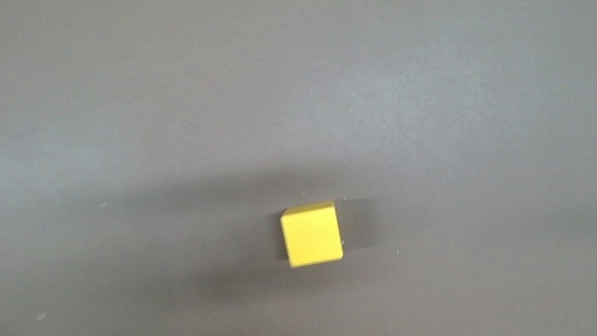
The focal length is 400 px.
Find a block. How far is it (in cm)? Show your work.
Location: (310, 226)
Edges: (306, 206), (317, 263)
Size in the image = sqrt((317 - 306)^2 + (263 - 206)^2) = 58 px
Real size ≈ 5.6 cm
Distance from the camera = focal length * real size / size in the image = 400 * 5.6 / 58 = 38.6 cm
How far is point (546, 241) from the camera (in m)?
0.41
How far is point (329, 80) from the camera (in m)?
0.39
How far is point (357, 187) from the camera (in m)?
0.41
